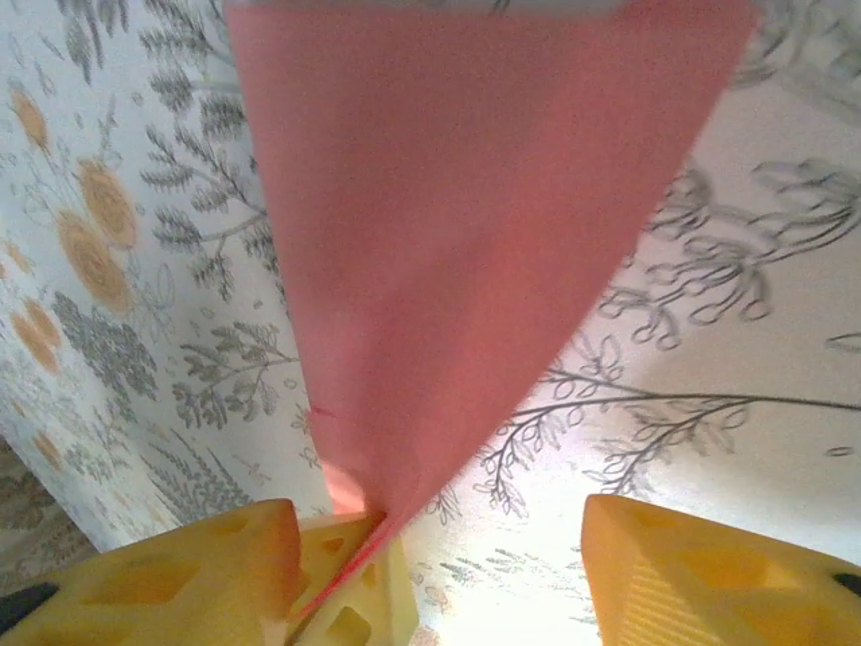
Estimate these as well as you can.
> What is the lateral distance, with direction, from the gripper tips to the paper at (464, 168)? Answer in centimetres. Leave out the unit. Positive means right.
+0.4
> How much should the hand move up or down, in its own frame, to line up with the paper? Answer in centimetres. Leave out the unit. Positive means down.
-5.7
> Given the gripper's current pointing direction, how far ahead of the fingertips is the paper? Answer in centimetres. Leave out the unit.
2.3
